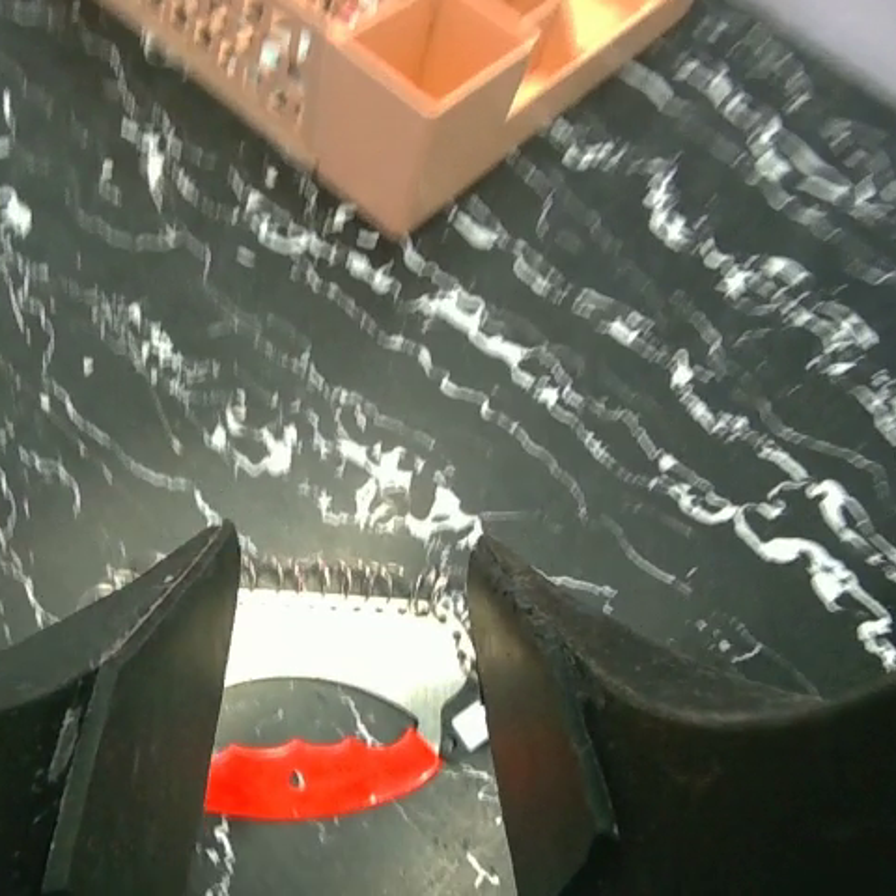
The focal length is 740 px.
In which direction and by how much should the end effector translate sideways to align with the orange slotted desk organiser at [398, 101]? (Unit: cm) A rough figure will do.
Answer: 2 centimetres to the right
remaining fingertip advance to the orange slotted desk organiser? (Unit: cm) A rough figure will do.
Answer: 27 centimetres
